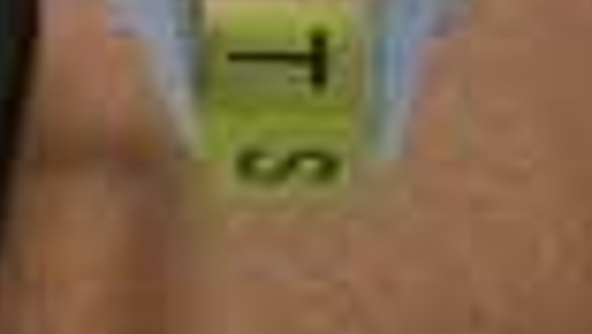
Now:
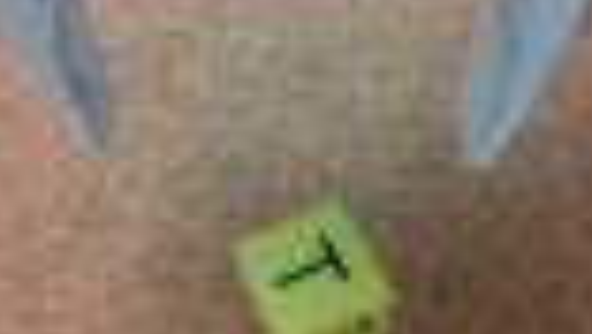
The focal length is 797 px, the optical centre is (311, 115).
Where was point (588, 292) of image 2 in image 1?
out of view
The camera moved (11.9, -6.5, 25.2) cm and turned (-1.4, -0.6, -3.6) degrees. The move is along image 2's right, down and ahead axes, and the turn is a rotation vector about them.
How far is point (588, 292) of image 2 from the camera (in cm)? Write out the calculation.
In image 1: out of view, so can't triangulate
Estimated depth ≈ 25.0 cm
